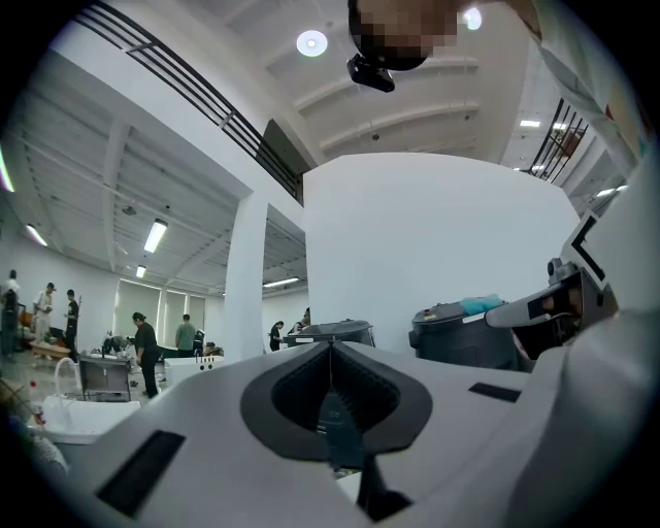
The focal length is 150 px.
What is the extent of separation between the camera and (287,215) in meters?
1.89

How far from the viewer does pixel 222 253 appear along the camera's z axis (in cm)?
292.9

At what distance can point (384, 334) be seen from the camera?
146.1 cm

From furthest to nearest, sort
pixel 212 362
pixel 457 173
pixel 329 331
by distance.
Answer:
pixel 212 362 → pixel 457 173 → pixel 329 331

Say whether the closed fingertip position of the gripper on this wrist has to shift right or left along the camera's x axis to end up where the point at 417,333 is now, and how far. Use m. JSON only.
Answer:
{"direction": "right", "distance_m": 0.479}

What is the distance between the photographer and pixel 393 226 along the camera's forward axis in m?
1.73

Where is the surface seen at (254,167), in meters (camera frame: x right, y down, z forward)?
(-0.817, -1.090, 1.452)

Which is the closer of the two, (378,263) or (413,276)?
(413,276)

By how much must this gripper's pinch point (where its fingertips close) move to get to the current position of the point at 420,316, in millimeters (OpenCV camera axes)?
(544, 247, 726)

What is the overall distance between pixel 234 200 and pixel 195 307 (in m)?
4.99

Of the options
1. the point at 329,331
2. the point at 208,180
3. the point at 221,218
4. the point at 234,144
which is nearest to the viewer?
the point at 329,331

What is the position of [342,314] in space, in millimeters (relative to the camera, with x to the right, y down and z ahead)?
(161, 535, 1697)

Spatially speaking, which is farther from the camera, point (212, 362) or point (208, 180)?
point (212, 362)

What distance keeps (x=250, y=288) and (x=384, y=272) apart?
4.338 feet

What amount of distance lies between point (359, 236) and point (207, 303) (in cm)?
583.1

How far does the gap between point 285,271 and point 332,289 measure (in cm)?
261.9

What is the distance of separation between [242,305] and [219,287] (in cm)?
508.6

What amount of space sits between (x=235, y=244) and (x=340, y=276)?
3.843ft

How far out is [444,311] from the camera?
2.297ft

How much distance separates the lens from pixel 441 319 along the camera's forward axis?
634mm

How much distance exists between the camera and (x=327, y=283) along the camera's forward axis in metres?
1.88

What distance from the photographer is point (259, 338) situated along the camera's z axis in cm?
109.1

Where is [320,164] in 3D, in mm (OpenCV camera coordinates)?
(-241, -2978, 4067)

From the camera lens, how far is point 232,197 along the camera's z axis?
5.590 ft

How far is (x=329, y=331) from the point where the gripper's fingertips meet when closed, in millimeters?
857

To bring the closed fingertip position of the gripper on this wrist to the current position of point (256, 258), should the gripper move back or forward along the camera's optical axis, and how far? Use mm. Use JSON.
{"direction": "forward", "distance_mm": 1173}
